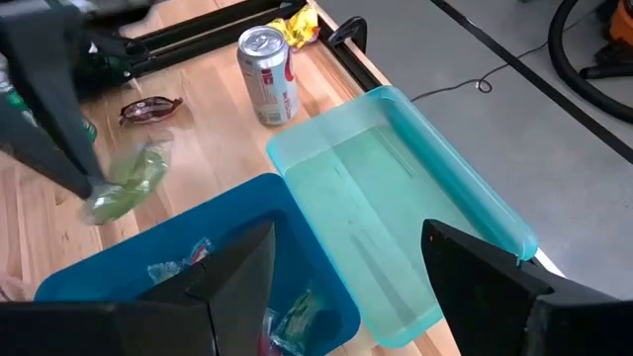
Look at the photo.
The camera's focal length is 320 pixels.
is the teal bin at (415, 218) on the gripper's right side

yes

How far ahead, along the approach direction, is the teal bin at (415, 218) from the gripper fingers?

The teal bin at (415, 218) is 25.6 centimeters ahead.

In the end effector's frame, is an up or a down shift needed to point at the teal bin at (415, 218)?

Go down.

